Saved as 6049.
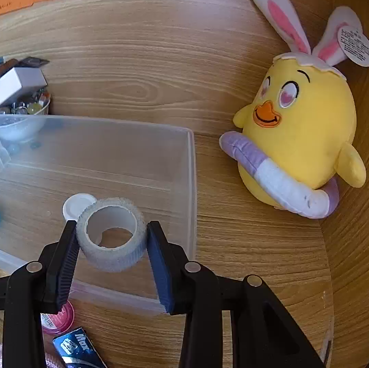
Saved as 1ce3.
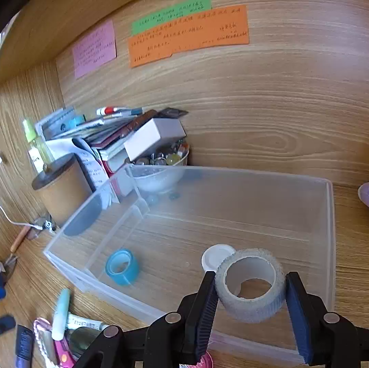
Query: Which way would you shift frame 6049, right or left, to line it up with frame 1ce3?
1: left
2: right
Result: 2
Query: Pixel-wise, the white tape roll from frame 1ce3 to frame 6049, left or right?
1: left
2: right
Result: 1
